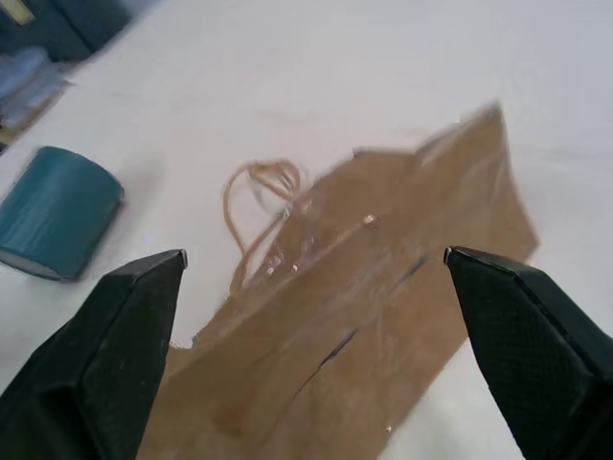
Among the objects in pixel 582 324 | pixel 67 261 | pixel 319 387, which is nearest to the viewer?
pixel 582 324

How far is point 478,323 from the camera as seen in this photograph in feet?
0.28

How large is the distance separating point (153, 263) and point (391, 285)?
10.9cm

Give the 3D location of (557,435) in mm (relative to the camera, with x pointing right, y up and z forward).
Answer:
(43, -35, 62)

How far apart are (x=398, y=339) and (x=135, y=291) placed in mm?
131

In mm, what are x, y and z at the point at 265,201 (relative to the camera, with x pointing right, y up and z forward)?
(-27, 21, 294)

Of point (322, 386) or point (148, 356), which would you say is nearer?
point (148, 356)

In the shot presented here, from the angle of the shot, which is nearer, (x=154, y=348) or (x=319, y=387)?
(x=154, y=348)

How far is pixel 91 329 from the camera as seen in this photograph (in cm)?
6.2

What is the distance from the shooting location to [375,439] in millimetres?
166

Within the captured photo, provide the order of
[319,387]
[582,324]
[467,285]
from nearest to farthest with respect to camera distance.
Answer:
[582,324] → [467,285] → [319,387]

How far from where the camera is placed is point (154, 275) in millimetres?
82

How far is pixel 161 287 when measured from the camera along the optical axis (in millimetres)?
85

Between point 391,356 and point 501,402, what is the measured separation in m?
0.10

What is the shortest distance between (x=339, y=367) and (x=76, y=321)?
0.12m

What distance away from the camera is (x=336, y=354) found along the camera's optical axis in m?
0.16

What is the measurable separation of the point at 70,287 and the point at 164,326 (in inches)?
12.13

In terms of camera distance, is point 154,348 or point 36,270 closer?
point 154,348

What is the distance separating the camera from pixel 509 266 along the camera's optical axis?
77 millimetres

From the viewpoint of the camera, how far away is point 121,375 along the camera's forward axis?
2.54 inches

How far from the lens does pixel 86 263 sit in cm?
32.8

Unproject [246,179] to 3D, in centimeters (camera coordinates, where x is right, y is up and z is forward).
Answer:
(-4.6, 4.2, 32.0)

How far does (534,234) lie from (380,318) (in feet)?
0.31
